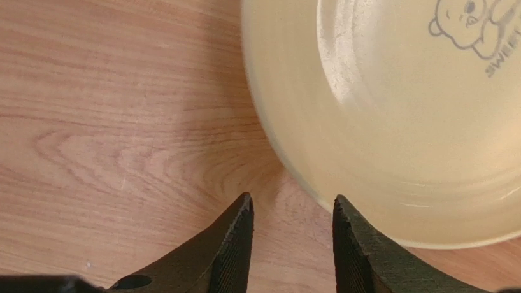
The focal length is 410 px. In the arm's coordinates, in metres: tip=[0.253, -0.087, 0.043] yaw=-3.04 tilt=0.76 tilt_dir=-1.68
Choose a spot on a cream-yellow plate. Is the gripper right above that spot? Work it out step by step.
Cream-yellow plate: at (471, 46)
Where the gripper would land: (277, 182)
Gap right in the image ≈ 0.081 m
Gap up in the image ≈ 0.060 m
Image right, in the arm's axes = (cos(yaw), sin(yaw)) = (cos(-3.04), sin(-3.04)) = (-0.995, -0.101)
Image up, in the arm's axes = (-sin(yaw), cos(yaw)) = (0.101, -0.995)
Move = gap right × image right + gap up × image up = 0.081 × (-0.995, -0.101) + 0.060 × (0.101, -0.995) = (-0.075, -0.068) m
Goal = tip + move = (0.253, -0.087) + (-0.075, -0.068) = (0.178, -0.155) m
Distance to move = √((-0.075)² + (-0.068)²) = 0.101 m
Lined up (within 0.02 m)? 0.101 ≥ 0.02, so no
